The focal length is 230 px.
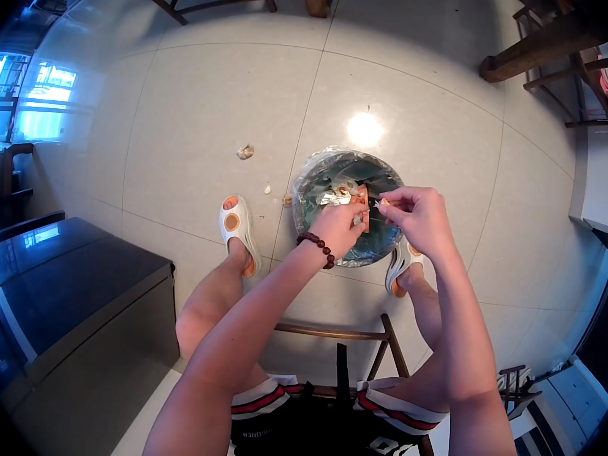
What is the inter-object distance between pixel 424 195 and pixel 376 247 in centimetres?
28.3

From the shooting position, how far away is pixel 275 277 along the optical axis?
0.994 ft

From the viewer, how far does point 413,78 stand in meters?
0.649

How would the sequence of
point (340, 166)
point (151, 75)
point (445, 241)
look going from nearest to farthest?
point (445, 241), point (340, 166), point (151, 75)

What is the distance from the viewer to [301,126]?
29.02 inches

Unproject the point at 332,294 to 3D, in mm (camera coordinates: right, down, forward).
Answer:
(106, 254, 859)

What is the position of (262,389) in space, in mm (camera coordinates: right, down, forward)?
(-77, 294, 348)

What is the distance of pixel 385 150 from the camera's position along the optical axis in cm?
72.8

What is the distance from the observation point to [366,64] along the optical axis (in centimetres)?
66.2

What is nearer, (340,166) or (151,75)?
(340,166)

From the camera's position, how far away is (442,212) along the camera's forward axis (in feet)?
0.927

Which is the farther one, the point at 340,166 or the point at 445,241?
the point at 340,166

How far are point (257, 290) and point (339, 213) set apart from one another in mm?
167

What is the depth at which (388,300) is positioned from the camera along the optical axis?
0.837 meters

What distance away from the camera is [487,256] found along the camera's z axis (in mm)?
735

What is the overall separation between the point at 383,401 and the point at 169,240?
0.940 m

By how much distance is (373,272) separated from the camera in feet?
2.697

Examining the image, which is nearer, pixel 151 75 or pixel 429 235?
pixel 429 235

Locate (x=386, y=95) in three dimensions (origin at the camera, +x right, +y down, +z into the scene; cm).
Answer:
(28.7, -46.5, 68.7)

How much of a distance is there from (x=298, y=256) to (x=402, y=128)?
644mm

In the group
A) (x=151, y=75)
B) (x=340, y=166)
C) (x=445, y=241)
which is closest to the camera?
(x=445, y=241)

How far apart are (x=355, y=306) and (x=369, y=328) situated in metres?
0.140

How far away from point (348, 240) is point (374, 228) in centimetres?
31.8
